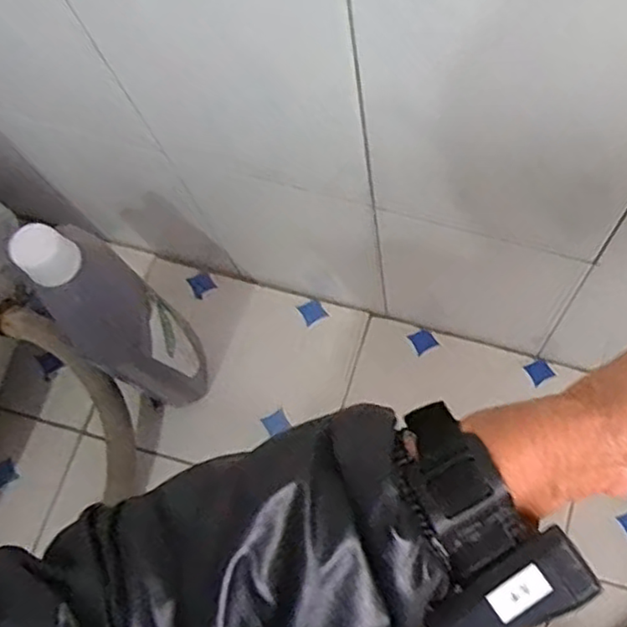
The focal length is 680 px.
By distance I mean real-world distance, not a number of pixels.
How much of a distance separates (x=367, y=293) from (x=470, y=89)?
0.44 meters

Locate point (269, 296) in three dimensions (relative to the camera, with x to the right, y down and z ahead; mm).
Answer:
(-52, -20, 914)

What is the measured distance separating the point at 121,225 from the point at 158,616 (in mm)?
713

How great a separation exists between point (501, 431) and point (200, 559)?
0.437 feet

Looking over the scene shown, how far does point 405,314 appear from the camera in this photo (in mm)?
857

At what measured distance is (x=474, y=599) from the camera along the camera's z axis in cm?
26.4

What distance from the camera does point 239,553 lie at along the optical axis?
0.27 metres

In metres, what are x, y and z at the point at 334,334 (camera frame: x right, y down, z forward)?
(0.032, 0.029, 0.887)

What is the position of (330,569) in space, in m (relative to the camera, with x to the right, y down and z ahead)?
(0.008, 0.102, 0.265)

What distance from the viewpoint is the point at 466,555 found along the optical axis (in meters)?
0.28

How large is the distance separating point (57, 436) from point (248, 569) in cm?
72.6

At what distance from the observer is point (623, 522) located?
73.4cm

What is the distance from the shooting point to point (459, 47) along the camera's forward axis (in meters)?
0.40

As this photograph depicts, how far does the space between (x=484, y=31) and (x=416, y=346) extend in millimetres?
526

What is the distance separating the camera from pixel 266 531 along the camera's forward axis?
27.0cm

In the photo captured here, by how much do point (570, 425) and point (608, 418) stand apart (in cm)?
1.5

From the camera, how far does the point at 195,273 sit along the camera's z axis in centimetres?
96.2

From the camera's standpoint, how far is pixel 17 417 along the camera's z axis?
89.8 cm
